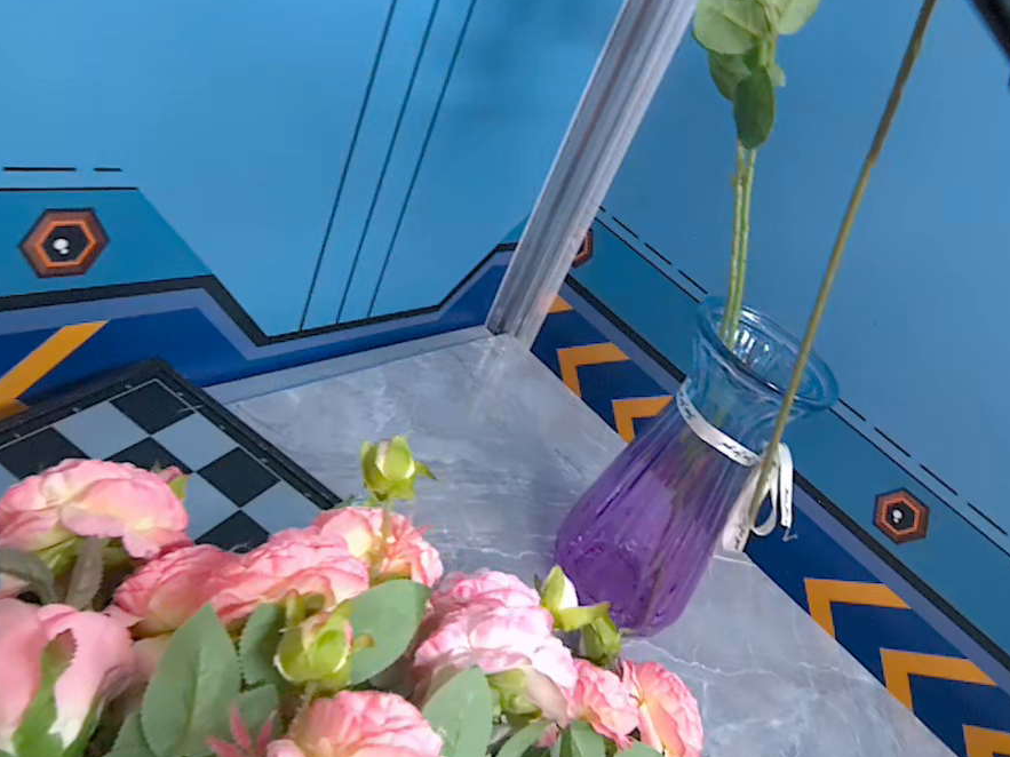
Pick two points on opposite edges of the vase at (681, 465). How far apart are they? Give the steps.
Physical size: about 8.3 cm
Edges: (637, 437), (747, 507)
Size in the image = sqrt((747 - 637)^2 + (507 - 437)^2) = 130 px
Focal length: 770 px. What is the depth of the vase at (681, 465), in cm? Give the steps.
Depth = focal length * physical size / size in the image = 770 * 8.3 / 130 = 49.2 cm
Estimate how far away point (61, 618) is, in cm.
29.4
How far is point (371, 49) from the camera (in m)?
0.517
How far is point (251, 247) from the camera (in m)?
0.546
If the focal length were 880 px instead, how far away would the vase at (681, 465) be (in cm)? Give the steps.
Depth = focal length * physical size / size in the image = 880 * 8.3 / 130 = 56.2 cm
